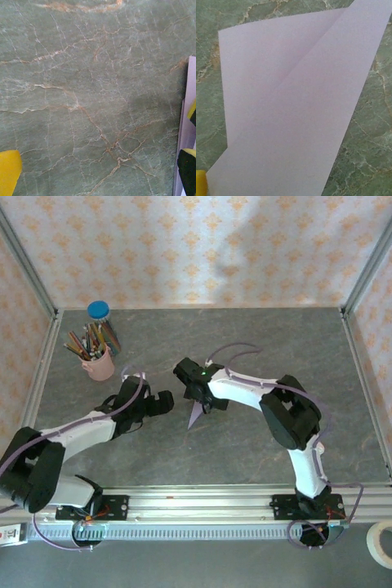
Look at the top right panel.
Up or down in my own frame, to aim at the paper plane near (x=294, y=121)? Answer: Up
